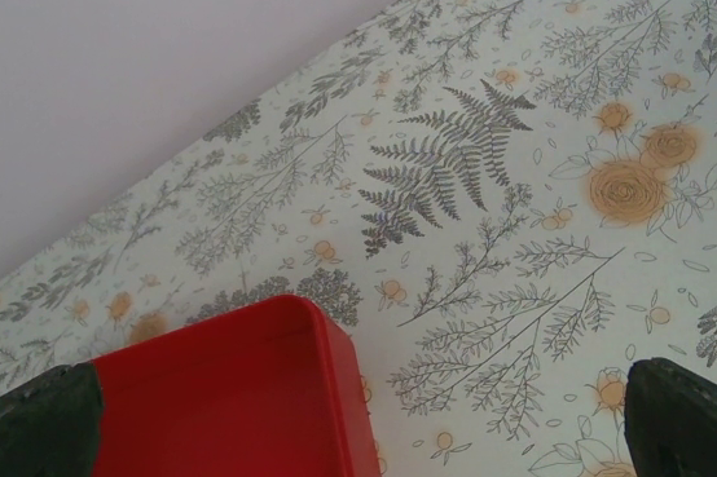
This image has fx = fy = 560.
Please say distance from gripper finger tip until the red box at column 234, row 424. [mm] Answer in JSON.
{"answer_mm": 275}
